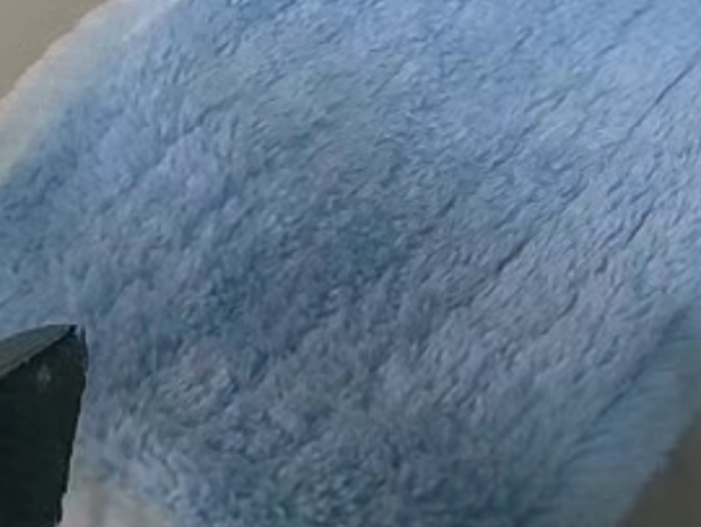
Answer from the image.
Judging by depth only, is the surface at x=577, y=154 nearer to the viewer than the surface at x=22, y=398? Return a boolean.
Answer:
False
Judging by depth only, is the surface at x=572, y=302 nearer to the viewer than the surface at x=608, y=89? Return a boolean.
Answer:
True
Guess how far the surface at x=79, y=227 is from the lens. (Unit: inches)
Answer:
5.4 inches.
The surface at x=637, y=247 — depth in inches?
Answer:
5.5 inches.
